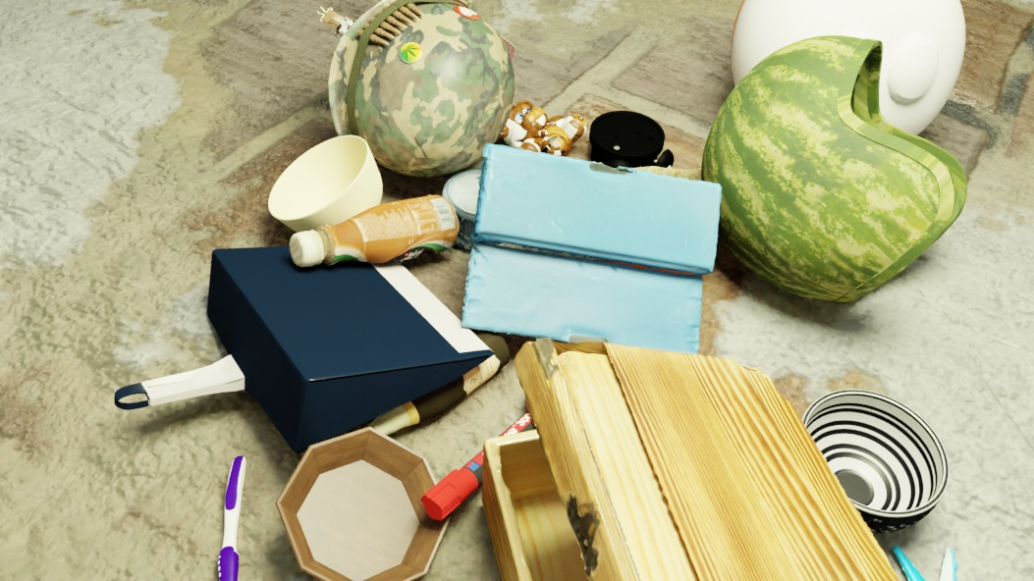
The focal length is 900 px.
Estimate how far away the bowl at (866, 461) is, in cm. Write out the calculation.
Opposite edges: (837, 391), (917, 521)
Real size ≈ 12.8 cm
Apparent size = √((917 - 837)² + (521 - 391)²) = 153 px
Depth = focal length · real size / apparent size = 900 · 12.8 / 153 = 75.3 cm
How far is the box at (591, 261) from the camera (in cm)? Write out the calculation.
Opposite edges: (471, 235), (711, 269)
Real size ≈ 22.5 cm
Apparent size = √((711 - 471)² + (269 - 235)²) = 242 px
Depth = focal length · real size / apparent size = 900 · 22.5 / 242 = 83.7 cm
